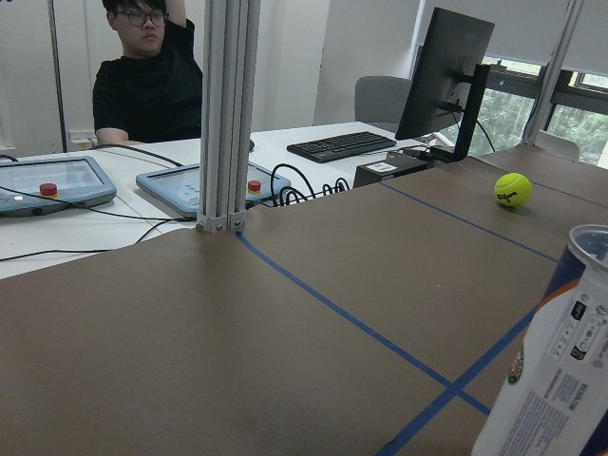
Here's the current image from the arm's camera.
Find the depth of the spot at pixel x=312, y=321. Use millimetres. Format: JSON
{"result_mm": 486}
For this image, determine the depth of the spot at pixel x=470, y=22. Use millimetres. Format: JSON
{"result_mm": 1179}
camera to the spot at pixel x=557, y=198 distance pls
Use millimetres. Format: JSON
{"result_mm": 984}
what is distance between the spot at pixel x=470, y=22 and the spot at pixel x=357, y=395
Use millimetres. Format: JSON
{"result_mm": 1125}
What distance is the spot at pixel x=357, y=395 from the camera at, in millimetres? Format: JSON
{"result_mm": 400}
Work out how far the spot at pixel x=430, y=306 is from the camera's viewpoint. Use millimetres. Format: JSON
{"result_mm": 542}
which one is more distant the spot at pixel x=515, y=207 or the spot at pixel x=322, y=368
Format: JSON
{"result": "spot at pixel x=515, y=207"}
